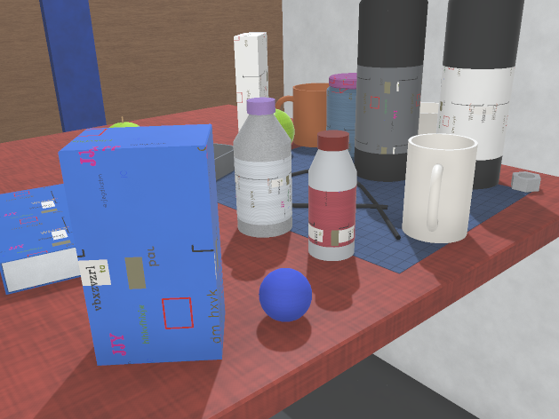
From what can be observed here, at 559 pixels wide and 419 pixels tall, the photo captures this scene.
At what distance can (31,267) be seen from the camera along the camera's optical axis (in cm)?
47.7

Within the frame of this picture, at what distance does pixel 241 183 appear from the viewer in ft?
1.837

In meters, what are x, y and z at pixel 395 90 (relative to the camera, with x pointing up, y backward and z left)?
(0.155, -0.689, -0.151)

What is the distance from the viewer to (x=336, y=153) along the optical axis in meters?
0.487

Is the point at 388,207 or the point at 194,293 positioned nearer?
the point at 194,293

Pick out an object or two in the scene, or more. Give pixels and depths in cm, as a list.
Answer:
- box (147, 241): 34.2 cm
- ball (285, 295): 40.0 cm
- mug (452, 186): 52.7 cm
- bottle (331, 198): 49.4 cm

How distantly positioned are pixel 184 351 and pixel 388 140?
17.58 inches

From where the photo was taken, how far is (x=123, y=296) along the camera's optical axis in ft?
1.167

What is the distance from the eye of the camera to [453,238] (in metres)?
0.550

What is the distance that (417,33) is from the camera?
0.670m

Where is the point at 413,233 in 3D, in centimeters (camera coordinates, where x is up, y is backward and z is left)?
(-2.6, -56.1, -14.3)

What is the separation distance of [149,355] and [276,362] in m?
0.091

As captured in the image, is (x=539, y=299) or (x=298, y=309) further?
(x=539, y=299)

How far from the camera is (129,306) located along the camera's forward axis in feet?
1.178

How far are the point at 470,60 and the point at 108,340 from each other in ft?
1.725

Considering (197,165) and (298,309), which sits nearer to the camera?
(197,165)

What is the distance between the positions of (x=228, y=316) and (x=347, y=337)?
99mm

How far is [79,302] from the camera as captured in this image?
0.457 m
